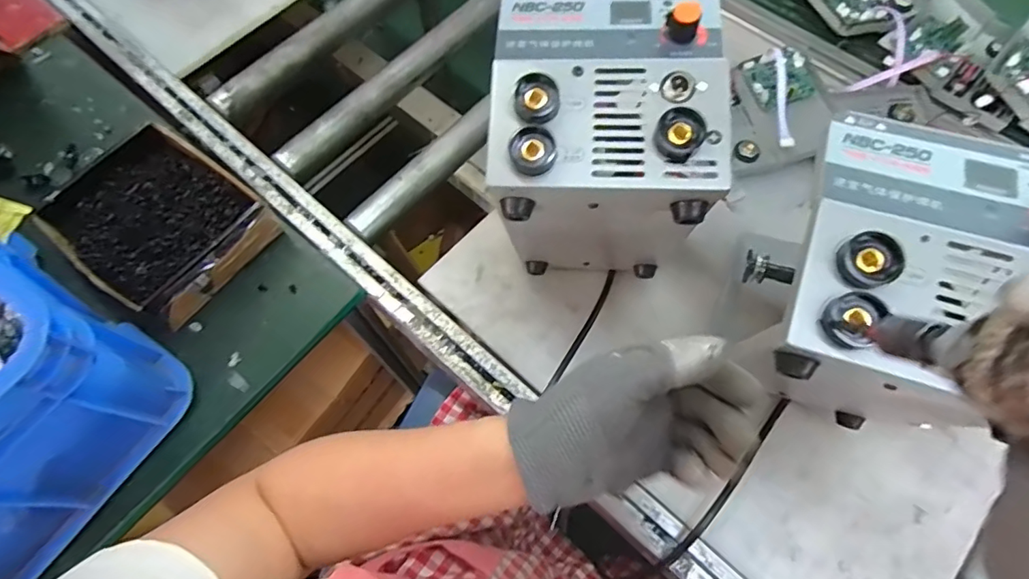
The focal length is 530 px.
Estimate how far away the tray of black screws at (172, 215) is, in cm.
61.5
